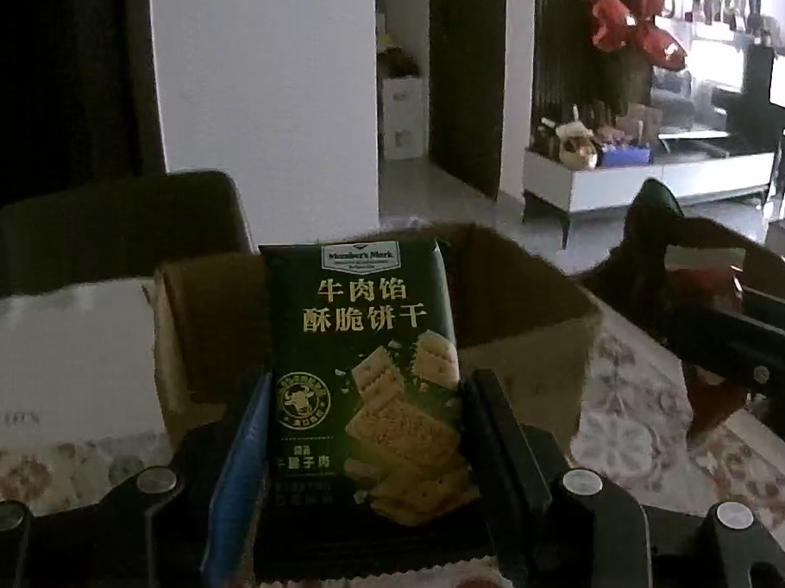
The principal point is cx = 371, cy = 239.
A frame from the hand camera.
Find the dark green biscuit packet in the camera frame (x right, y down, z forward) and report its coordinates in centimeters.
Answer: [0.0, 3.5, 11.5]
